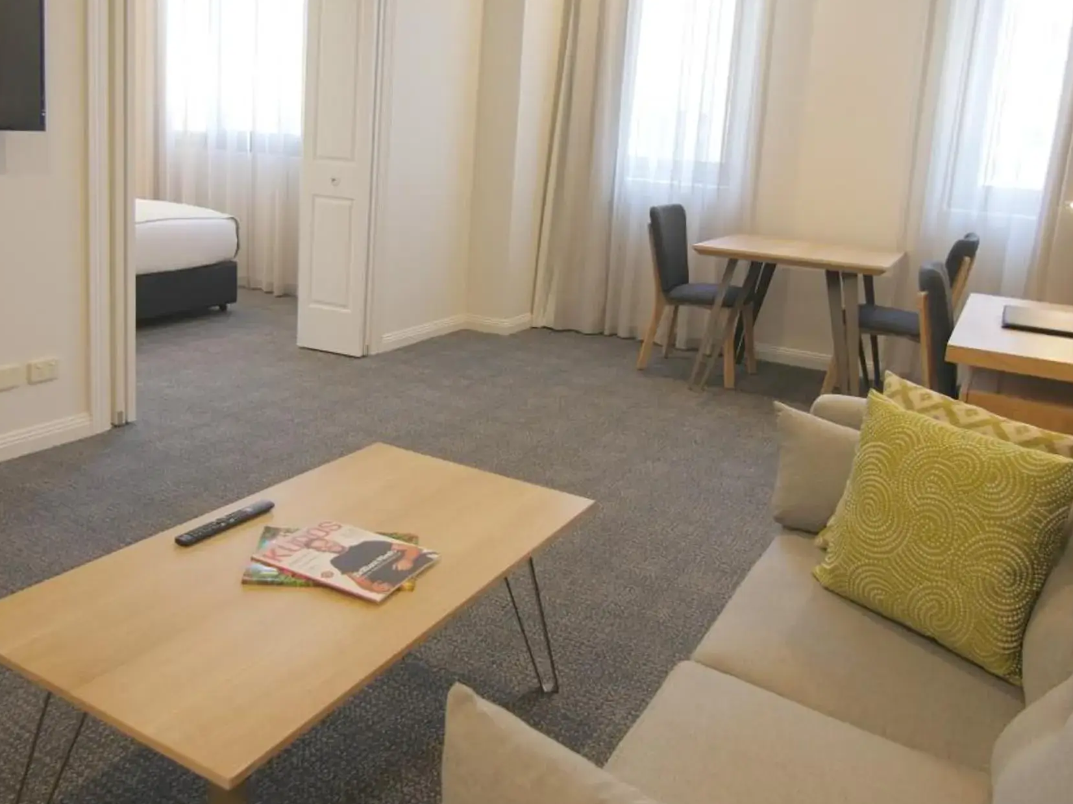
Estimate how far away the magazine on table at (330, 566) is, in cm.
173.8
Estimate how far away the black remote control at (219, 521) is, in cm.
187.1
